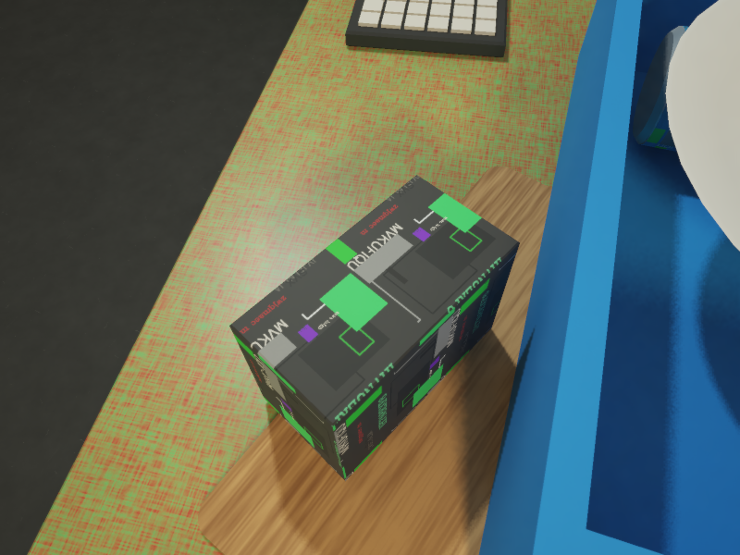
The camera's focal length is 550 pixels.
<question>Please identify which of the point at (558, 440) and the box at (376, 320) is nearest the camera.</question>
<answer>the point at (558, 440)</answer>
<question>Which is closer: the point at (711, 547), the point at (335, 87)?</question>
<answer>the point at (711, 547)</answer>
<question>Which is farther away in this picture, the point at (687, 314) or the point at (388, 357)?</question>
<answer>the point at (687, 314)</answer>
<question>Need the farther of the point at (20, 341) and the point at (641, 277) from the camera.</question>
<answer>the point at (20, 341)</answer>
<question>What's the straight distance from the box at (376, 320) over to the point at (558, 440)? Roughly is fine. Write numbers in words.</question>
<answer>nine centimetres</answer>
